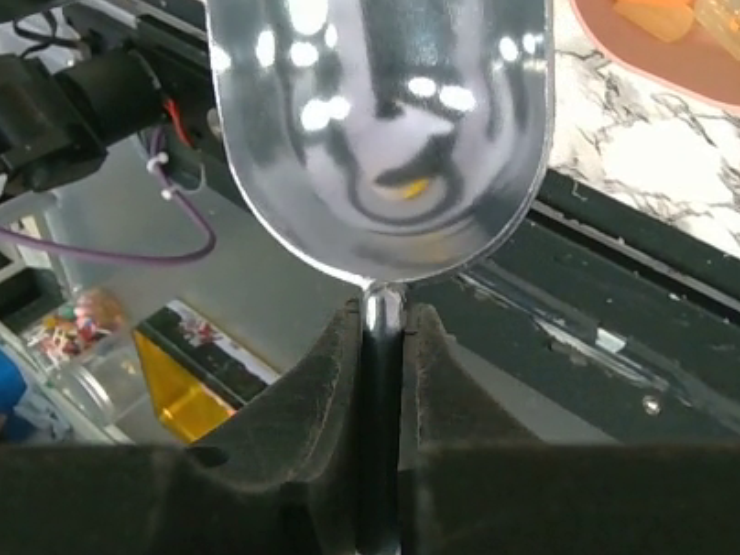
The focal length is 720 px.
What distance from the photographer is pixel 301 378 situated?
106 millimetres

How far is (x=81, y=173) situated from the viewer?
51.1cm

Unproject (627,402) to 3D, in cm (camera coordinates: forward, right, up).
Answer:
(40.5, 14.6, -7.1)

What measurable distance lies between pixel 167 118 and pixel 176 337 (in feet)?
0.832

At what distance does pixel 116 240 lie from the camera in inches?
31.88

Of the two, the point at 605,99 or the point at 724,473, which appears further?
the point at 605,99

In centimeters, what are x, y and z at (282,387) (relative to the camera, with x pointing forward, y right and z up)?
(10.3, -1.2, -1.5)

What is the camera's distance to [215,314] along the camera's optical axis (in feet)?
2.409

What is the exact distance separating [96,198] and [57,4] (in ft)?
2.340

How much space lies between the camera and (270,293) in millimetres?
629

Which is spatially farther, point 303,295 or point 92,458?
point 303,295

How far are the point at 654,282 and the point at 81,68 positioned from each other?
0.408 metres

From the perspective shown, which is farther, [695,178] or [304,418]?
[695,178]

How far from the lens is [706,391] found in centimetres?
36.5

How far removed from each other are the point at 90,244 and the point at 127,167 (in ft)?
0.723

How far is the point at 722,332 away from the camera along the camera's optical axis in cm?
34.0

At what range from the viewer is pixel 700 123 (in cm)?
28.6

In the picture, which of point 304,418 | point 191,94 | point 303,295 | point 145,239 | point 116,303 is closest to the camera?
point 304,418

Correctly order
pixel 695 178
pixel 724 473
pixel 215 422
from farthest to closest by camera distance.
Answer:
pixel 215 422
pixel 695 178
pixel 724 473

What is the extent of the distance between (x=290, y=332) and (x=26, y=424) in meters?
2.377

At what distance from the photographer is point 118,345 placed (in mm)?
872

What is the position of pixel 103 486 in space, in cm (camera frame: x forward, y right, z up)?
(3.5, -1.2, -1.0)

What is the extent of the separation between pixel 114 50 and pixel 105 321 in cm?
43.5
